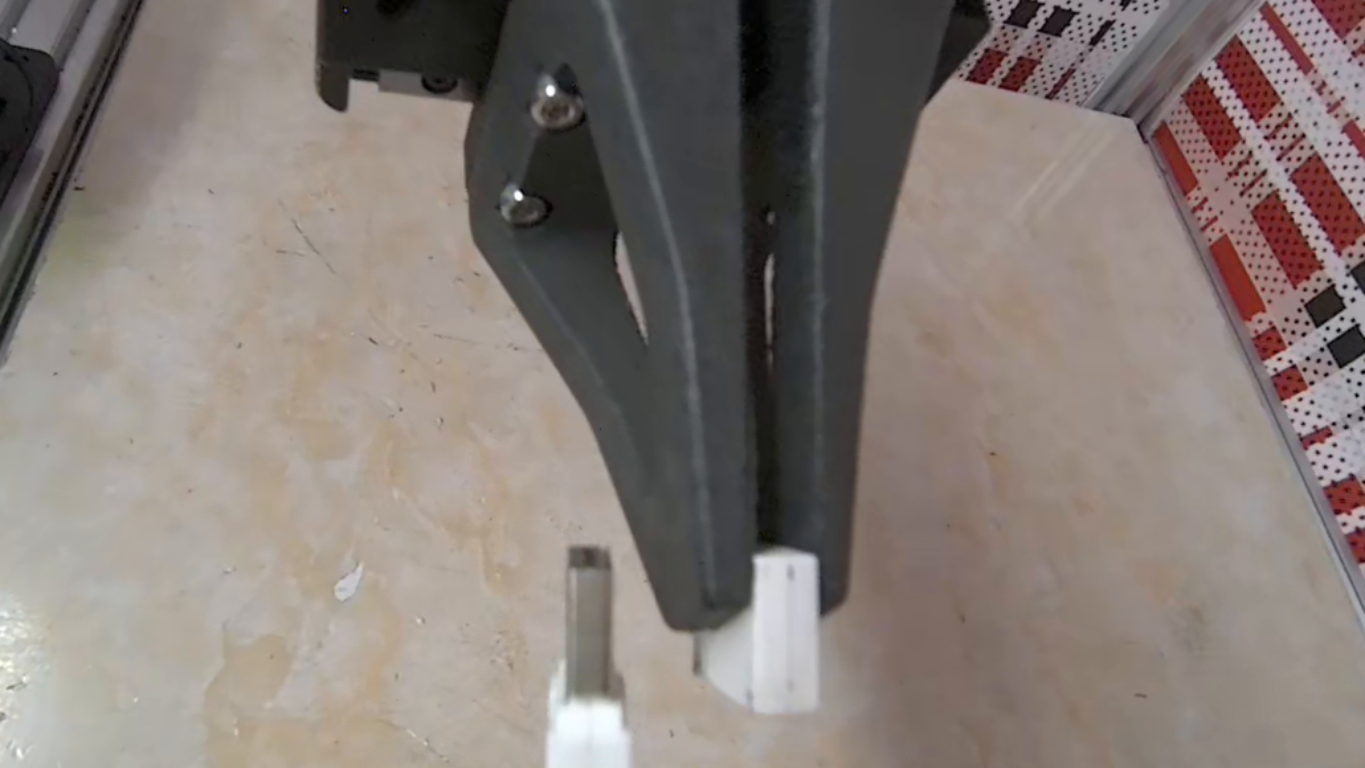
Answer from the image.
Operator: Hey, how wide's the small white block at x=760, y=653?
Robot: 0.013 m
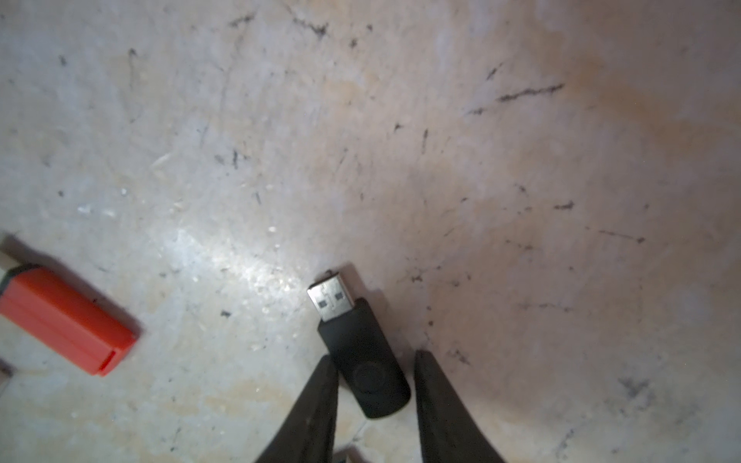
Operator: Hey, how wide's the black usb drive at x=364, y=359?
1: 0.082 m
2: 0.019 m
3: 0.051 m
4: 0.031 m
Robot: 2
